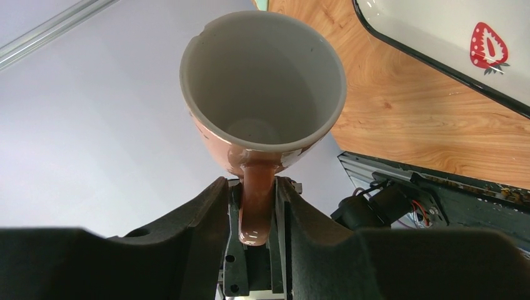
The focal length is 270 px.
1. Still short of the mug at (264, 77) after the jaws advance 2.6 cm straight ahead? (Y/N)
Y.
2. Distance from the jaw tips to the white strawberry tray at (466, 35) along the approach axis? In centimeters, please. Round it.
15 cm.
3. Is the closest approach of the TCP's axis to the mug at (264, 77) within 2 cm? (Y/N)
N.
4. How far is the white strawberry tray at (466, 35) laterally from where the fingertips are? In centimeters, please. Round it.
18 cm to the right, roughly.
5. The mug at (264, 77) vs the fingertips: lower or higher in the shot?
In the shot, the mug at (264, 77) appears higher than the fingertips.
